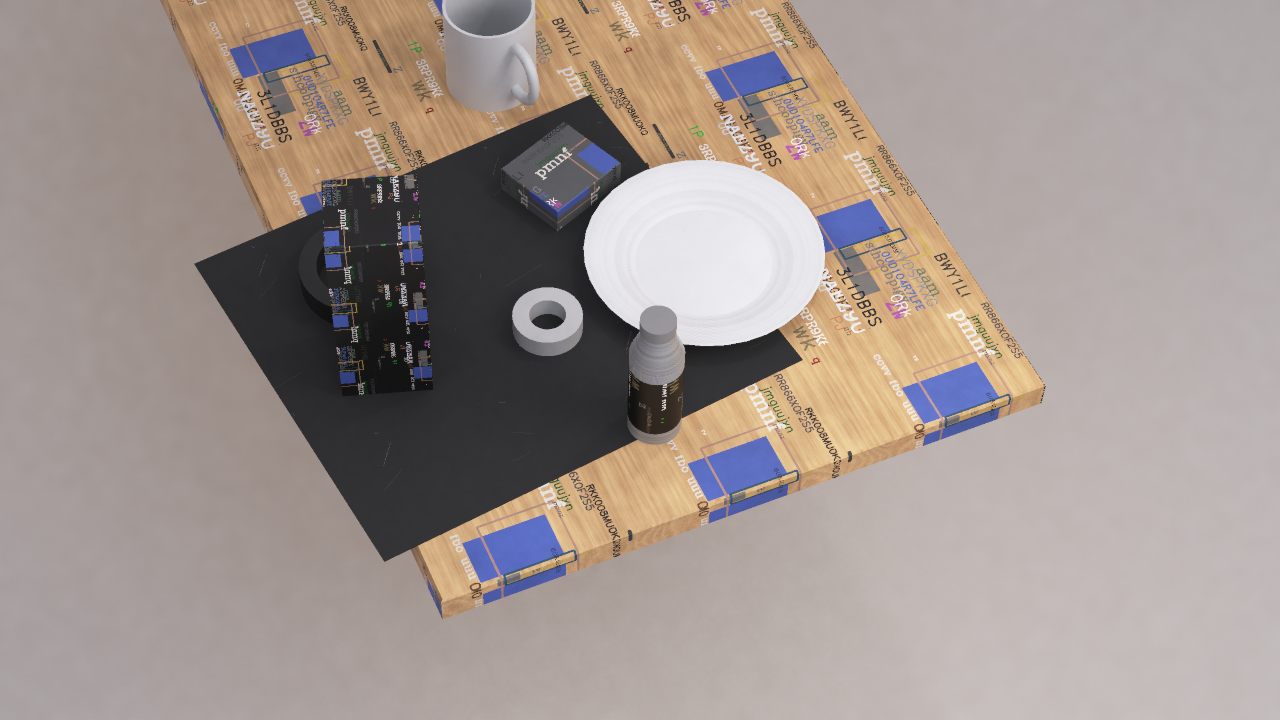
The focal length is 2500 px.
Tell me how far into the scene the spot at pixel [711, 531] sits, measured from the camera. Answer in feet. 9.2
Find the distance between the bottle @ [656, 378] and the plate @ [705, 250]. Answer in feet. 0.8
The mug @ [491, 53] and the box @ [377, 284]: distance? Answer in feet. 1.1
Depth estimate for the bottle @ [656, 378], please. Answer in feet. 6.7
